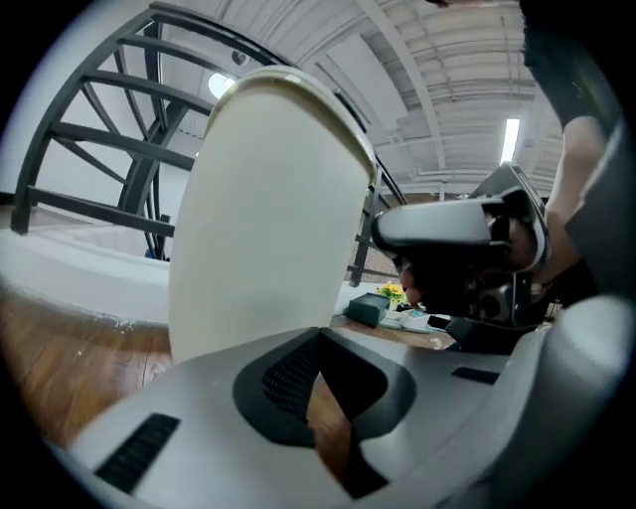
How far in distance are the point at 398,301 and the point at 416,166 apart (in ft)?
13.572

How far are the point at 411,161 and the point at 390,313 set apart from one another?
4.029 metres

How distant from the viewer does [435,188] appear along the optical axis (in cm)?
329.5

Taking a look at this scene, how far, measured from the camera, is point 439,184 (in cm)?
318.2

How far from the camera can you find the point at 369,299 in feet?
2.407

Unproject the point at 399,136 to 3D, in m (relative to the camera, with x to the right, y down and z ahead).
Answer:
(1.752, -2.471, 2.515)

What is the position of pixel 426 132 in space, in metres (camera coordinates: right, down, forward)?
(2.286, -2.511, 2.243)

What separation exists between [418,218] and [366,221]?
37.18 inches

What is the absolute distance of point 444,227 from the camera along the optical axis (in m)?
0.071

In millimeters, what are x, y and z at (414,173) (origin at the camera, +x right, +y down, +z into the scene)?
(2618, -2123, 3387)

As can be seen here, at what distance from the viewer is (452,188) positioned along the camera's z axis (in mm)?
2951

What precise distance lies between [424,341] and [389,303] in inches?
11.89

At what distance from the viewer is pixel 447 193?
309.9 centimetres

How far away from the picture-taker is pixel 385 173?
1002mm

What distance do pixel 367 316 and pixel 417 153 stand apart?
4139 millimetres

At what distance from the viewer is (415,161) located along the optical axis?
3.146m

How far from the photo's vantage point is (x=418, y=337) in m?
0.552
